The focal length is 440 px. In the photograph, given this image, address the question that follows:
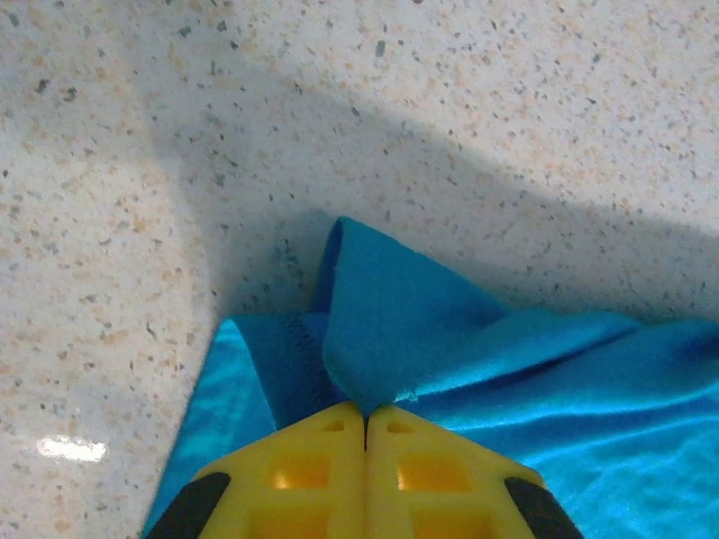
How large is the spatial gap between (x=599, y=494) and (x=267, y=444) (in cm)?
23.2

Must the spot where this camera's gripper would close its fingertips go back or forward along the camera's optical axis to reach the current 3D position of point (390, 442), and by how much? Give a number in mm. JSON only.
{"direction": "back", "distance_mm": 21}

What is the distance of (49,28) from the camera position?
0.12 metres

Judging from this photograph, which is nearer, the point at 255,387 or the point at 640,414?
the point at 255,387

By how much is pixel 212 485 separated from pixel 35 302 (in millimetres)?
107

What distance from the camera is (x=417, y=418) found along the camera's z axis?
8.1 centimetres

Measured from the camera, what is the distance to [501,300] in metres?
0.19

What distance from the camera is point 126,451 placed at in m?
0.15

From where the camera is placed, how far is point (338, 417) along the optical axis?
0.269 ft

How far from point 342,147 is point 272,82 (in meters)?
0.03

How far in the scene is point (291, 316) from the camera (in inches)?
5.84

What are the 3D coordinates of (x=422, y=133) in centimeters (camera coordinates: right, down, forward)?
(2.3, -5.0, 16.0)

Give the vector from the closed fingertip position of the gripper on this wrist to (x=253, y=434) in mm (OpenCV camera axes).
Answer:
(-40, 26, 66)

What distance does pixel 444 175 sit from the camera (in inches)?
6.54

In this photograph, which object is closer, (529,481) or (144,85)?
(529,481)

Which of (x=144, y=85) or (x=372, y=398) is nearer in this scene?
(x=372, y=398)

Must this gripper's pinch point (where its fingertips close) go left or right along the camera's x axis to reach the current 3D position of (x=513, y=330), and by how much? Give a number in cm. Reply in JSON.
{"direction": "right", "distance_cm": 5.8}

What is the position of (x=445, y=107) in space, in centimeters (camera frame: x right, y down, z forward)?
(3.2, -5.9, 16.0)

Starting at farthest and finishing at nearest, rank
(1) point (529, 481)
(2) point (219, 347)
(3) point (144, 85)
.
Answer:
(2) point (219, 347) → (3) point (144, 85) → (1) point (529, 481)

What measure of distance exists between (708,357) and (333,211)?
20.4cm

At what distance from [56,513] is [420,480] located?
0.14 metres

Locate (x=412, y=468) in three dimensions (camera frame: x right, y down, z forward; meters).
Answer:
(0.009, 0.032, 0.069)

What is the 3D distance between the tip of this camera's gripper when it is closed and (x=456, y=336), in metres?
0.07

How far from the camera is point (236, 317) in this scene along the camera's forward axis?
14.8cm

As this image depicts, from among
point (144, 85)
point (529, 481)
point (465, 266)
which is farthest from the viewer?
point (465, 266)

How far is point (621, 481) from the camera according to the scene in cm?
23.2
